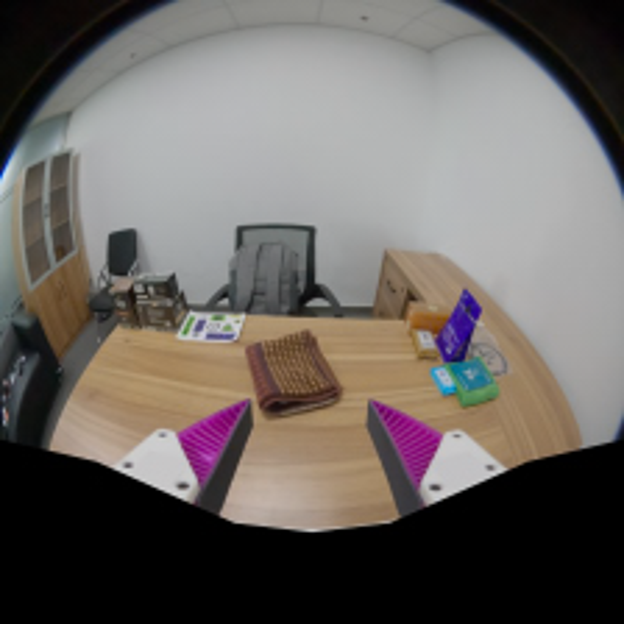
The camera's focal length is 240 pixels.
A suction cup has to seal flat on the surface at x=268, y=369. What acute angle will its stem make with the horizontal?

77°

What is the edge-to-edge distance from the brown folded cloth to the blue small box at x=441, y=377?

9.6 in

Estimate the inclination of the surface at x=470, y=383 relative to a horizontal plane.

3°

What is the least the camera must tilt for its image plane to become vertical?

34°

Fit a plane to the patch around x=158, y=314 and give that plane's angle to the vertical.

4°

